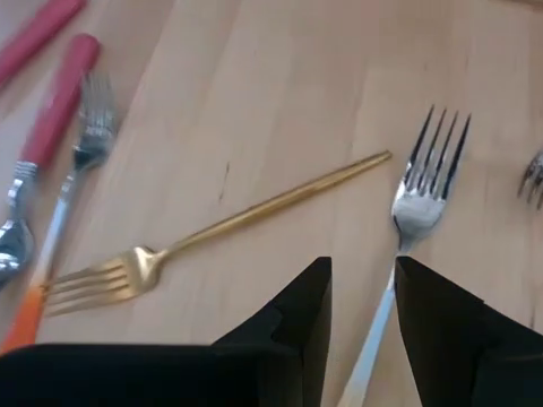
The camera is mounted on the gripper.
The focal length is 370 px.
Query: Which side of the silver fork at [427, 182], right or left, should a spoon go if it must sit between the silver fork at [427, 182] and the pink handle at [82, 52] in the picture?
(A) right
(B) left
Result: B
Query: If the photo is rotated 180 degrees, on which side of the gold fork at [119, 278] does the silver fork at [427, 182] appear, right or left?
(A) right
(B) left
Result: B
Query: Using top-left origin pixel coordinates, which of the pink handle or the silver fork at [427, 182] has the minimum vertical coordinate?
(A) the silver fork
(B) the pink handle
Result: B
